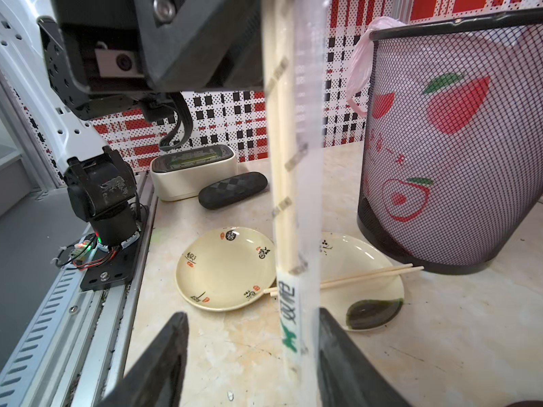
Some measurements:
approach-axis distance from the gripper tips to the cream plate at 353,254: 8 in.
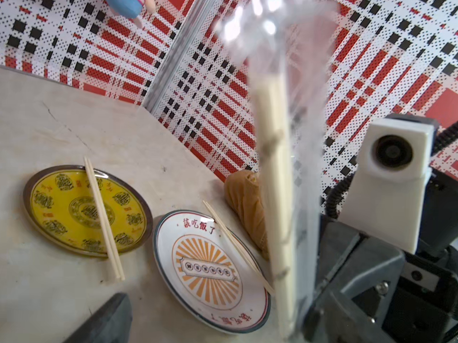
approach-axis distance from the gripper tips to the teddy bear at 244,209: 15 in.
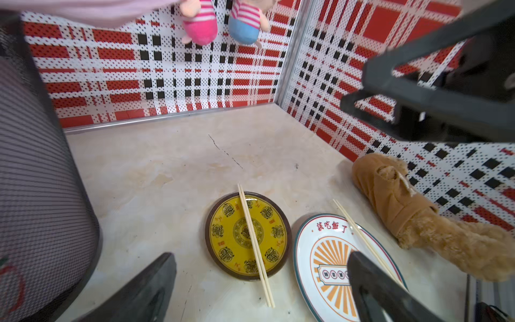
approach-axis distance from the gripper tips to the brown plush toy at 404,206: 9 in.
